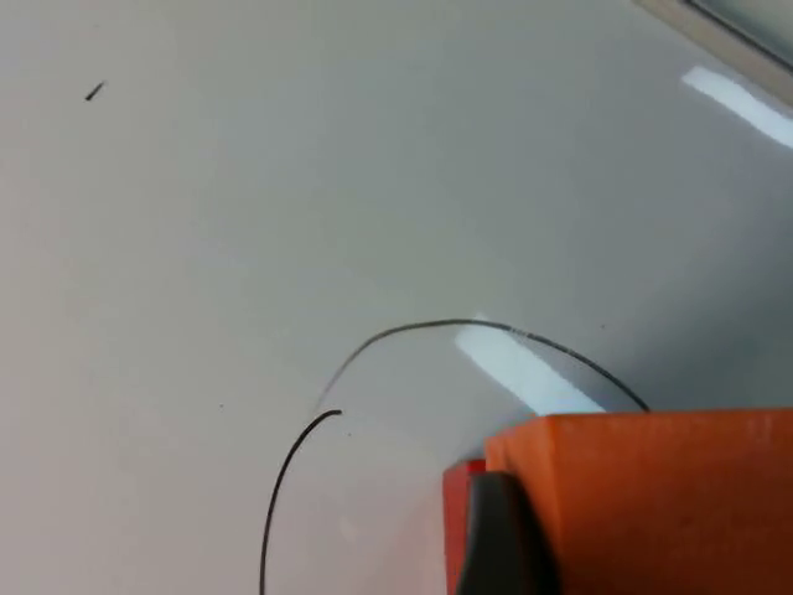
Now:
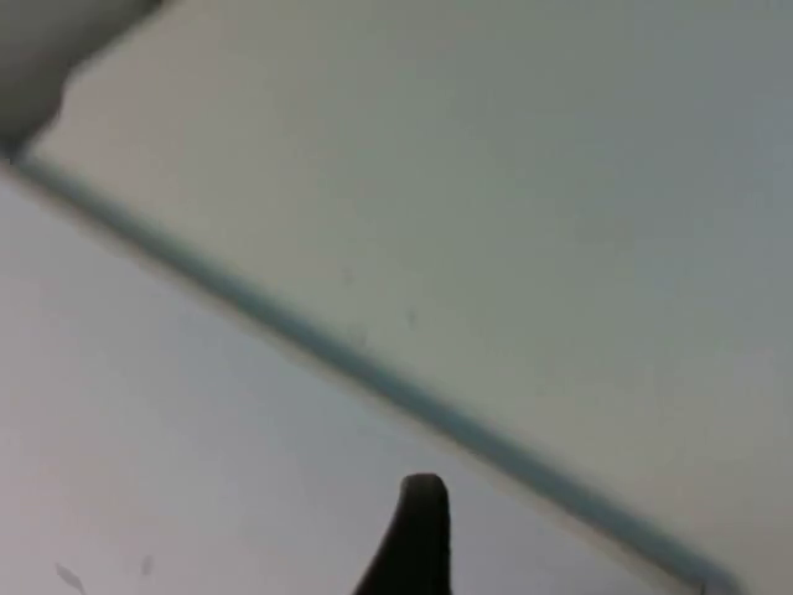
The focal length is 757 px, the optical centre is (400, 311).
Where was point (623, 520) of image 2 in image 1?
out of view
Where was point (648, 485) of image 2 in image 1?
out of view
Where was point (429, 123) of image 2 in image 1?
out of view
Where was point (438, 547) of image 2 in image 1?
on the gripper
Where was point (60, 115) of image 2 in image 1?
out of view
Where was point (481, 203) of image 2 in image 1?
out of view
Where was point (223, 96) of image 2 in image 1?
out of view
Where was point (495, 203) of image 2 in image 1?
out of view
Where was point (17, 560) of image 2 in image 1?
out of view
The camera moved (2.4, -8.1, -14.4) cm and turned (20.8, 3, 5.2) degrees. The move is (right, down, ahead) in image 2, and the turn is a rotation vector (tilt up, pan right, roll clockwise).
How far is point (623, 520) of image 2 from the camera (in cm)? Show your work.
Match in image 1: out of view, so can't triangulate
Depth: about 42.6 cm
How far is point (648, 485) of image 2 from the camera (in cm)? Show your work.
Match in image 1: out of view, so can't triangulate
Depth: about 43.7 cm
